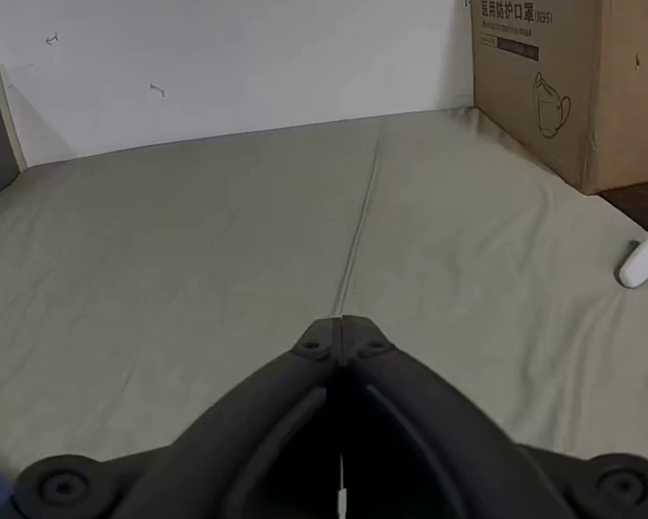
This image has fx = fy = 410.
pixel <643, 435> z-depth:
265 millimetres
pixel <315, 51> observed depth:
999 millimetres
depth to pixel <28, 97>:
1039 millimetres
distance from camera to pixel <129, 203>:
784 millimetres
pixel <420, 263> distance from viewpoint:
520 millimetres
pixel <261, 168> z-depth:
859 millimetres
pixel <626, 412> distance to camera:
288 millimetres
